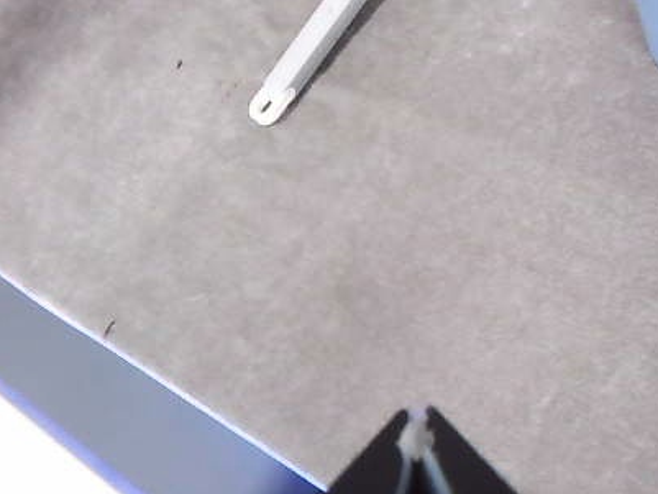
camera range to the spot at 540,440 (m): 0.288
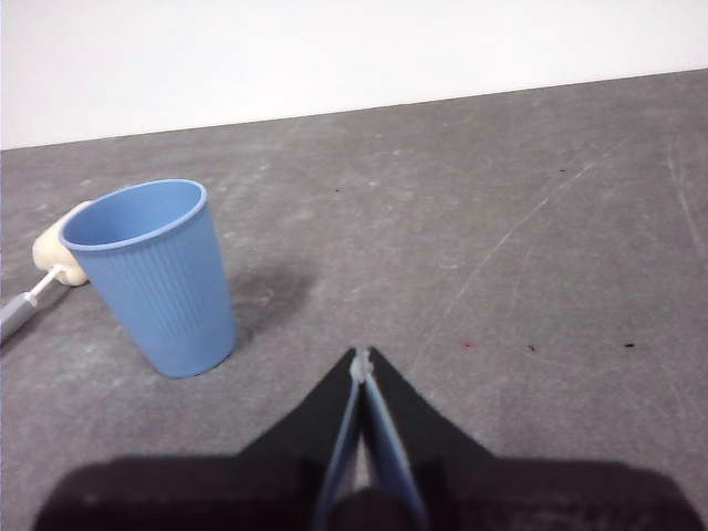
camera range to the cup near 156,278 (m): 0.270
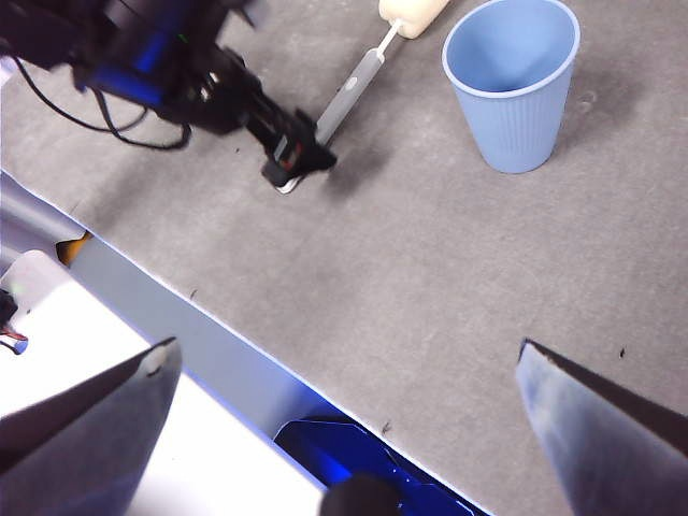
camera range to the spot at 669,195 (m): 0.339
